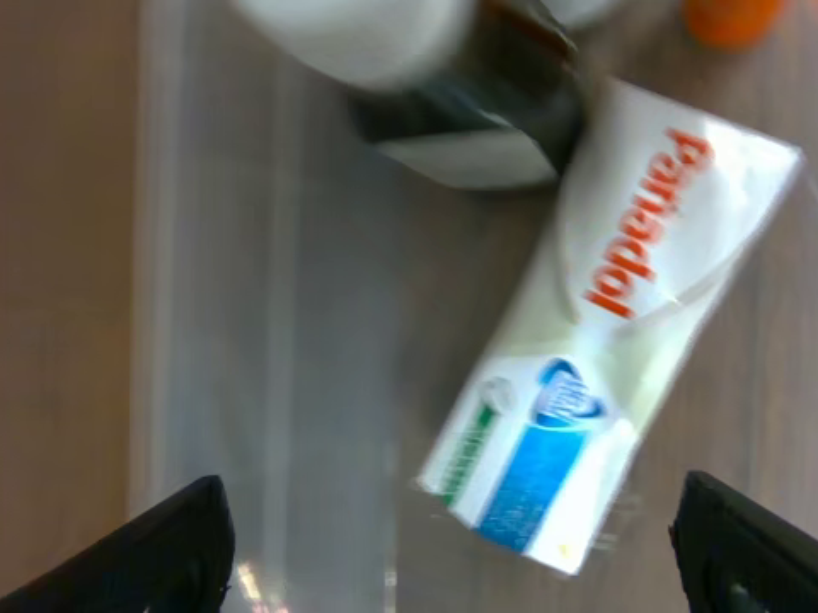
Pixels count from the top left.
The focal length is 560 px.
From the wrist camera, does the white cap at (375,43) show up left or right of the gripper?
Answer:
left
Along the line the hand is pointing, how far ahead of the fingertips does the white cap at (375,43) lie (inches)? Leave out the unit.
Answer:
0.7
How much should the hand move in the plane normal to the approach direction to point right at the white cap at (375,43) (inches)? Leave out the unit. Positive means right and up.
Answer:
[-0.4, 2.8]
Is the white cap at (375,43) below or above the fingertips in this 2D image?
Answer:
above
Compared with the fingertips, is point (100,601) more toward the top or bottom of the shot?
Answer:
bottom
